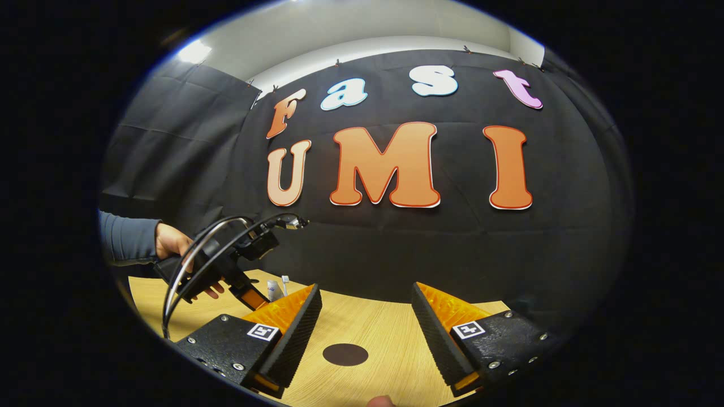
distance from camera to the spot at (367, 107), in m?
0.608
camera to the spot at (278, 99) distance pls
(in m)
0.881
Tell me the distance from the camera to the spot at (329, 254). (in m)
0.641
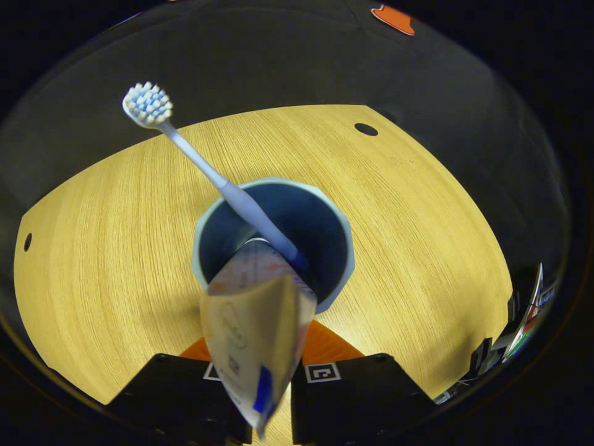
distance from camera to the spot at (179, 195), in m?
0.313
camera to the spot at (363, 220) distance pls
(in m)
0.344
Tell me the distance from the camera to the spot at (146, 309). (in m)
0.210
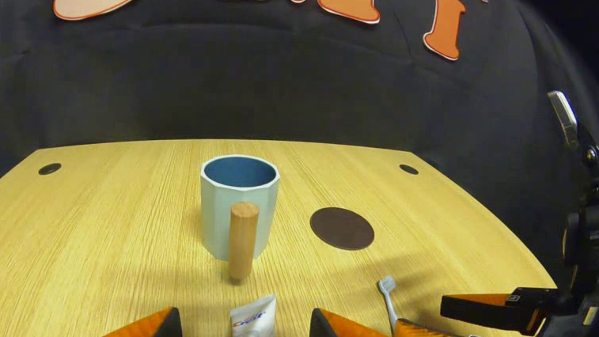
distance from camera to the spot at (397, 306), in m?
0.220
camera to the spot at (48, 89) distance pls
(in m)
0.376
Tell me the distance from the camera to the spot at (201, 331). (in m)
0.152
